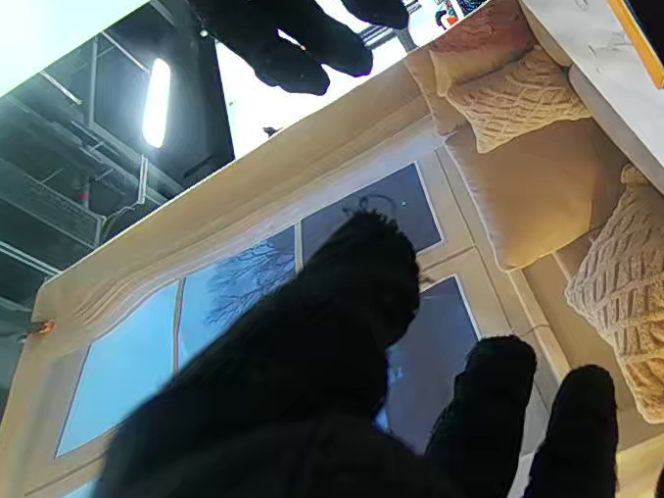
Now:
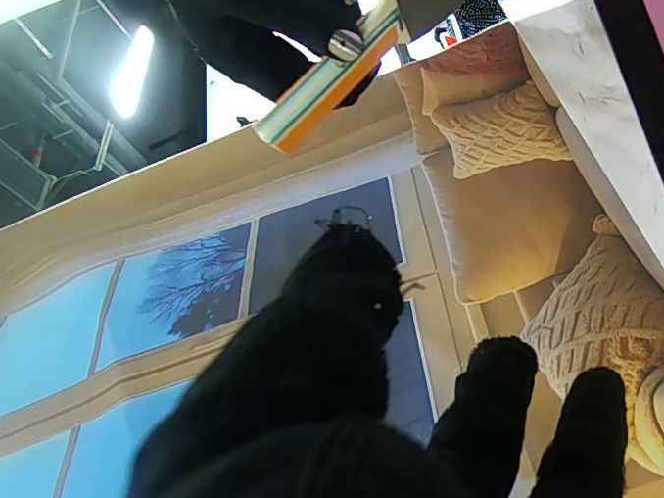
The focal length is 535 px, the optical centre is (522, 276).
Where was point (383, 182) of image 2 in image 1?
[411, 168]
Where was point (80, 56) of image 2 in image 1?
[106, 97]
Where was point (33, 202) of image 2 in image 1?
[90, 242]
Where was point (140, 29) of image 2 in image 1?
[156, 63]
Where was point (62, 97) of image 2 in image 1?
[96, 140]
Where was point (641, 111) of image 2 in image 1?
[651, 33]
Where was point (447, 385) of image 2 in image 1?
hidden
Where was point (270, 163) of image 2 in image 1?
[302, 166]
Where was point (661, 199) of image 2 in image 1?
out of view
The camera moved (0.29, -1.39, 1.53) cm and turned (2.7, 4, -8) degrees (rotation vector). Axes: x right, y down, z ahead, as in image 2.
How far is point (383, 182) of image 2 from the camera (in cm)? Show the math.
In image 1: (411, 168)
Lens distortion: small
Corrected for the turn = (411, 168) rotated by (-2.7, -4, 8) degrees = (387, 175)
Parallax in y = 175 - 182 = -7 px, too small to triangulate
Depth by eye ≈ 82.0 cm
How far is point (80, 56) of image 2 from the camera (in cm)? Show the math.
In image 1: (106, 97)
Lens distortion: small
Corrected for the turn = (106, 97) rotated by (-2.7, -4, 8) degrees = (80, 55)
Parallax in y = 55 - 56 = -1 px, too small to triangulate
Depth by eye ≈ 367.2 cm
